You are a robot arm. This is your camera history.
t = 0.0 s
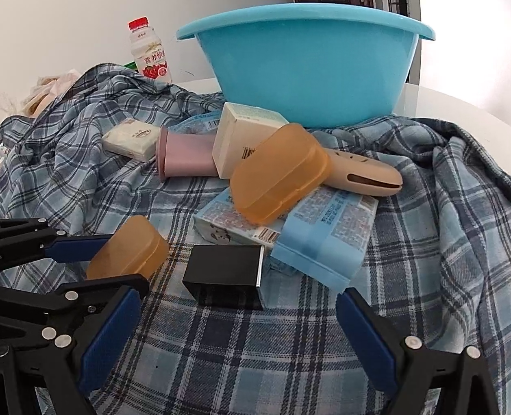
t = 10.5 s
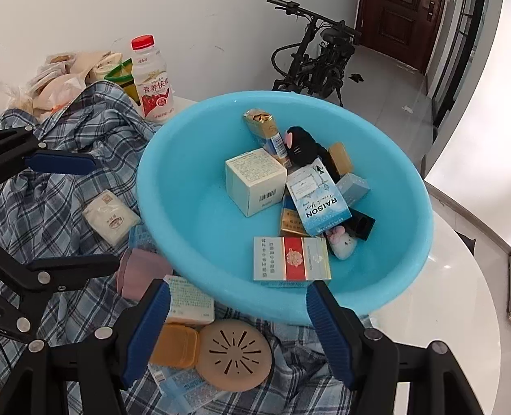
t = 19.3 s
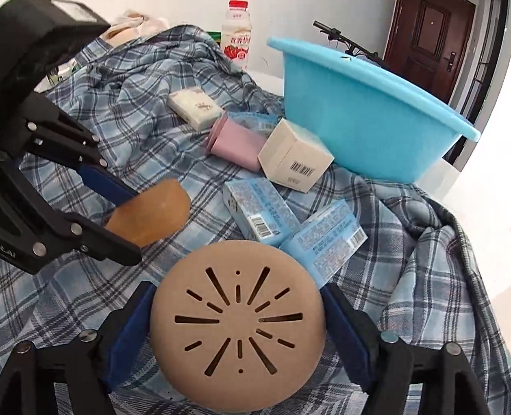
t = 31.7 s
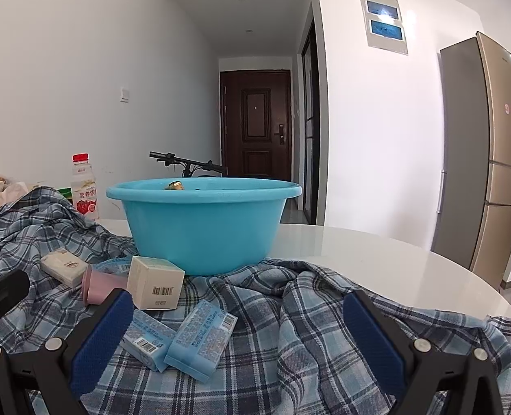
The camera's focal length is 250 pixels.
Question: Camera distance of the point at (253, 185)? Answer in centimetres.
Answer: ~50.5 cm

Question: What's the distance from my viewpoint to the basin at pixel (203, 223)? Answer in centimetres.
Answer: ~28.0 cm

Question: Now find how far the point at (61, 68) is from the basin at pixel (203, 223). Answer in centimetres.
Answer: ~111.9 cm

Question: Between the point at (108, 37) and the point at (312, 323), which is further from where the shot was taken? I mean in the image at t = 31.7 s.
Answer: the point at (108, 37)

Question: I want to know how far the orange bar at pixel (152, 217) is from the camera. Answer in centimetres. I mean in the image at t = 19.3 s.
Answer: ~14.2 cm

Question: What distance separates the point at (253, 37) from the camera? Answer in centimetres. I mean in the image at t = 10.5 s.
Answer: ~124.7 cm

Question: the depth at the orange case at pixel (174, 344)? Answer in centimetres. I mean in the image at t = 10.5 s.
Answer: ~19.2 cm

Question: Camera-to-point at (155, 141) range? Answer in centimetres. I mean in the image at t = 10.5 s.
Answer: ~23.7 cm

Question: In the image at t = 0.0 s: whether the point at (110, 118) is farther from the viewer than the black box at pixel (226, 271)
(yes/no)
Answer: yes

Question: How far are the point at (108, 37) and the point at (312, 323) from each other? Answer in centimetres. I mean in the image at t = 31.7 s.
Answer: ~162.8 cm

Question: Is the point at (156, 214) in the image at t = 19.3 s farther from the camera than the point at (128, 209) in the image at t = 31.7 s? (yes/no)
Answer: no

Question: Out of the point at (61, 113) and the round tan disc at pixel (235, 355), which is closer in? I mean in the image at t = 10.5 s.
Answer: the round tan disc at pixel (235, 355)

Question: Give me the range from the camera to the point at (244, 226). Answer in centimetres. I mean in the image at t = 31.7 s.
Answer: ~30.4 cm

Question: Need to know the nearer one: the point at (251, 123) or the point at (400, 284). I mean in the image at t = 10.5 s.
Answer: the point at (400, 284)

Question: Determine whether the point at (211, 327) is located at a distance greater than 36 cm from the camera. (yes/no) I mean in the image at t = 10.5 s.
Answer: no

